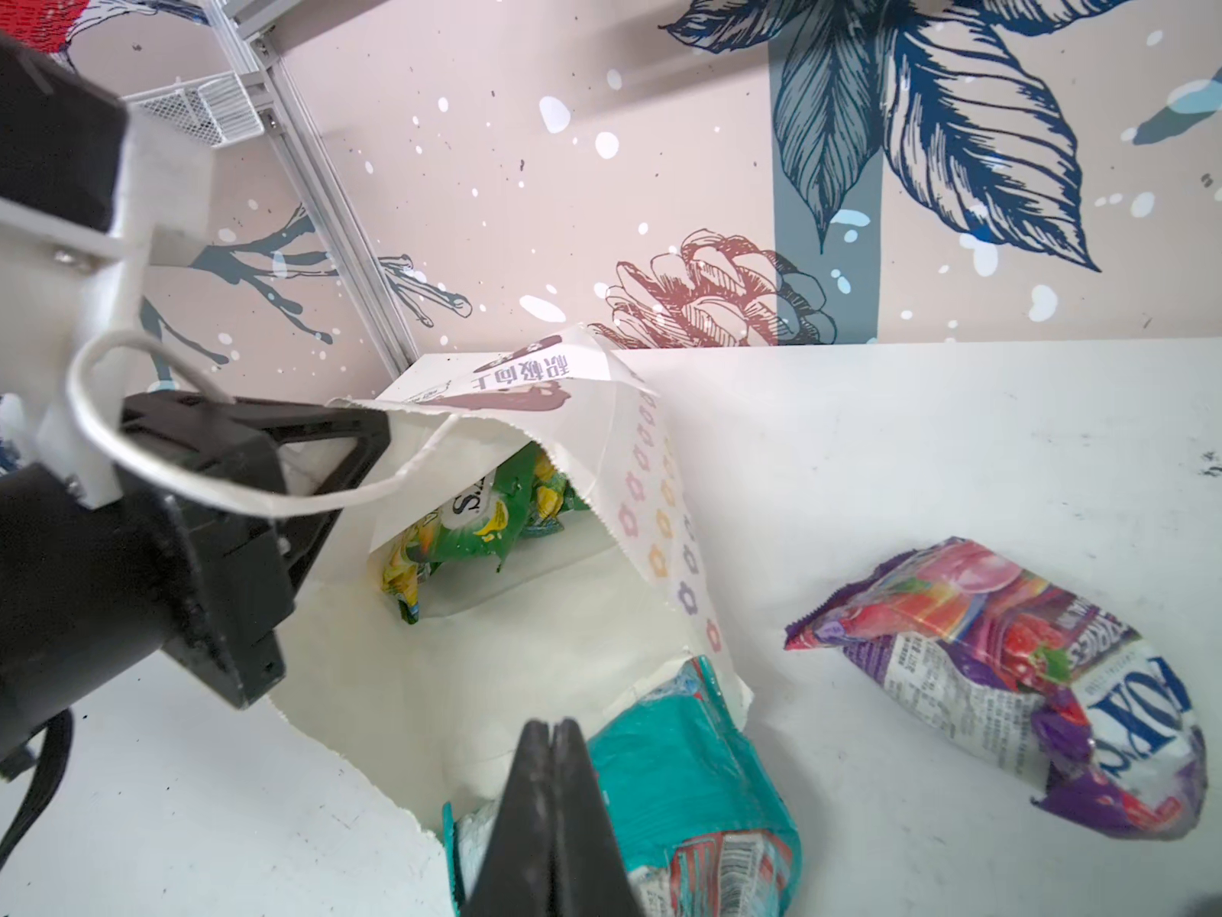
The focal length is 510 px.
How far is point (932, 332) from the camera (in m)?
0.465
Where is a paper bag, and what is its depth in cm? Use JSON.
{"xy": [556, 638], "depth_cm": 34.3}
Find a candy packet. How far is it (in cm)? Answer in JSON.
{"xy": [1039, 682], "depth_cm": 18.0}
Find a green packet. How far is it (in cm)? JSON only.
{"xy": [474, 526], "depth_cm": 34.3}
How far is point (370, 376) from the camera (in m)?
0.795
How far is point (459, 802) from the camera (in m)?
0.283
